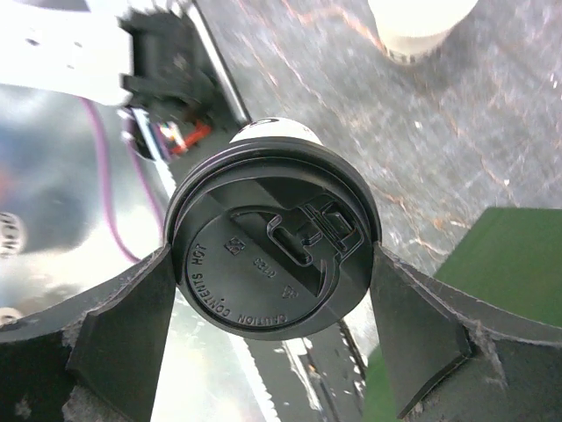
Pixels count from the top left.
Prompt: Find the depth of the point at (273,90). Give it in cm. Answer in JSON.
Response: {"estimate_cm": 43.9}

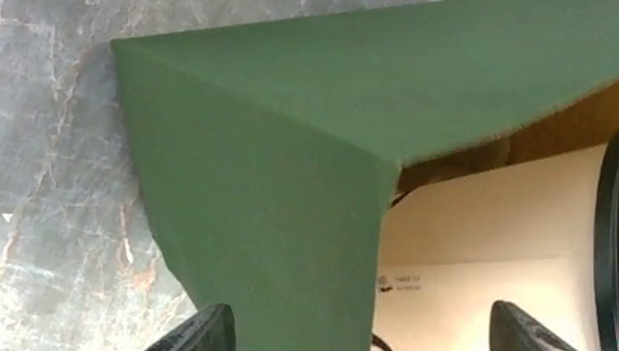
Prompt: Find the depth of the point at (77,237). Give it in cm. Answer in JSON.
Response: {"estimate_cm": 36.2}

